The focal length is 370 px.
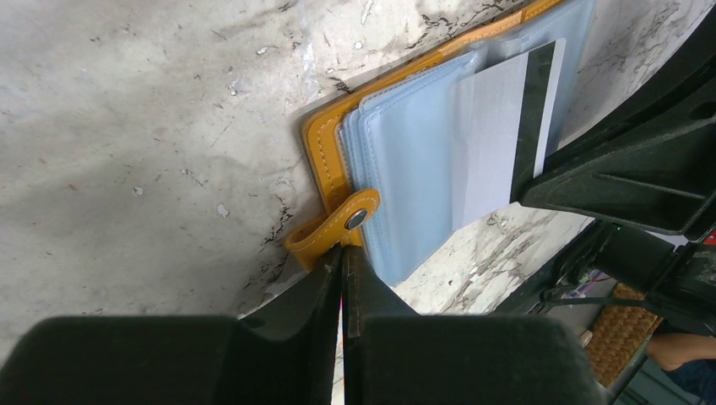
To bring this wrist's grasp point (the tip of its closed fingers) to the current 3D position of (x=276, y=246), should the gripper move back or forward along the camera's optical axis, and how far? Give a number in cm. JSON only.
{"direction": "back", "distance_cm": 2.0}

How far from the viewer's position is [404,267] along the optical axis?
6.72 inches

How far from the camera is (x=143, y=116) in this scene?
8.5 centimetres

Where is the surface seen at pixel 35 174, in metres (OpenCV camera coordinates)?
(-0.070, -0.007, 0.077)

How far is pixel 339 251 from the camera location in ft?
0.431

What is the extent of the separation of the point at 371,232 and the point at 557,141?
13.1 centimetres

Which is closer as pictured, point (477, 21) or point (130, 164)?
point (130, 164)

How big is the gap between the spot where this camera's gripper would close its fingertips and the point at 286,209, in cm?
3.6

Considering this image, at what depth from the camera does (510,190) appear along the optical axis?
0.615ft

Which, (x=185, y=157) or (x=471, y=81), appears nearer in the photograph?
(x=185, y=157)

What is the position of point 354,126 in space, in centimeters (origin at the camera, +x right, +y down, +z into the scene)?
(-0.2, -2.5, 11.4)

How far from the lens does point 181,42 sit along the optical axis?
3.24 inches

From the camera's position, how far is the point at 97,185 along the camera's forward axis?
0.280ft

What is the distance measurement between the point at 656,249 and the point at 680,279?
0.038 metres

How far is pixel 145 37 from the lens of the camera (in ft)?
0.255

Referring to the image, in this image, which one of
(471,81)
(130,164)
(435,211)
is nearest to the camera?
(130,164)

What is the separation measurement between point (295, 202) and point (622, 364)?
0.915 metres

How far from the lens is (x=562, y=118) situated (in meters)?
0.198

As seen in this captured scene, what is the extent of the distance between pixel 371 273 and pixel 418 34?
0.266 feet

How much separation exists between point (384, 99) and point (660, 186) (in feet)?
0.495

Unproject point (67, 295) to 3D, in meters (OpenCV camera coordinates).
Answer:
(-0.076, 0.023, 0.093)

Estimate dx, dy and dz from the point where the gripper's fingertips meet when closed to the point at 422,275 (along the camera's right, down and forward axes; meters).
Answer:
(0.042, 0.020, 0.059)

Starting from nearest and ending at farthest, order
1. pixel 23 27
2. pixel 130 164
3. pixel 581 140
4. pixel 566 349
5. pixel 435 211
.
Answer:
pixel 566 349 → pixel 23 27 → pixel 130 164 → pixel 435 211 → pixel 581 140

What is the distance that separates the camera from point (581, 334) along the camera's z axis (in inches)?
29.98

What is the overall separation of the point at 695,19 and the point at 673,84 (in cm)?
19.0

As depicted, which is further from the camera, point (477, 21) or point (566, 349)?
point (477, 21)

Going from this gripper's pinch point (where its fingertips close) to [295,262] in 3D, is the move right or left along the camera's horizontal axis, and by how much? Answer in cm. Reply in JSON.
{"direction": "left", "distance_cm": 1.8}
